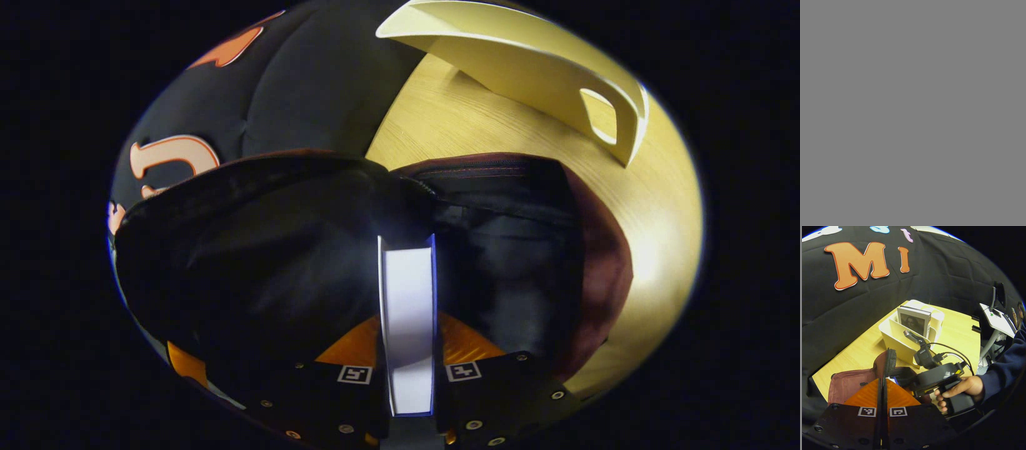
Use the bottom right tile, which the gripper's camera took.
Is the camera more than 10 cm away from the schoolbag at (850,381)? yes
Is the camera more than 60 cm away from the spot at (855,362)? no
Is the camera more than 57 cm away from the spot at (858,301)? no
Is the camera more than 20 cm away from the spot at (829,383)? yes
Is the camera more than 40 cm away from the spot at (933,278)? yes
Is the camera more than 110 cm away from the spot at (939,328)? no
